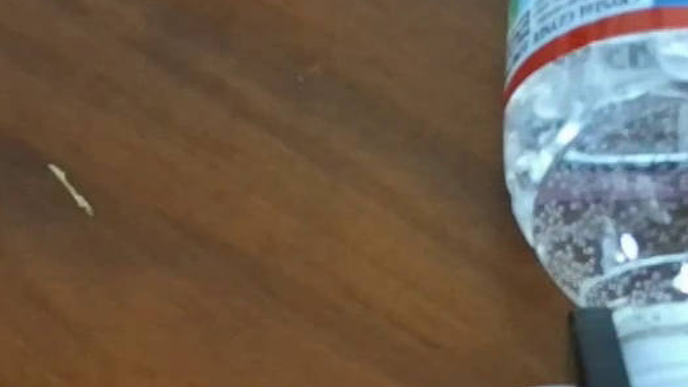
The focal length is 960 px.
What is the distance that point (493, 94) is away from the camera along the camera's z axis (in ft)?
0.731

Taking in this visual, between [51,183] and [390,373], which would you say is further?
[51,183]

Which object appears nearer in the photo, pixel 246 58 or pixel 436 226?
pixel 436 226

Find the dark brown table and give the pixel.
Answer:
(68, 334)

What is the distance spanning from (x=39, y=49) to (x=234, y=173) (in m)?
0.057

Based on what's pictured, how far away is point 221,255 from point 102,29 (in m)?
0.066

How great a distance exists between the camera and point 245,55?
23.4 centimetres

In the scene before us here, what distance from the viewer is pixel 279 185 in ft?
0.716

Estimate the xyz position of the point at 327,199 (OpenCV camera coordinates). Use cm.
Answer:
(-0.3, 0.1, 21.5)

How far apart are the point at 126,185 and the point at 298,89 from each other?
0.142 feet

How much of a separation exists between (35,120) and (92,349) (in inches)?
2.23

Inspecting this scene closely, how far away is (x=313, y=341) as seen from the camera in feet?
0.662

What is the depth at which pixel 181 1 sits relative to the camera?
0.795 feet

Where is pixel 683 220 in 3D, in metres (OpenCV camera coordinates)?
(0.055, 0.004, 0.150)

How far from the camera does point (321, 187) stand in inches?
8.54

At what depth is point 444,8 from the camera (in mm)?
235

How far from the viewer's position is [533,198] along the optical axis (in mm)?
165
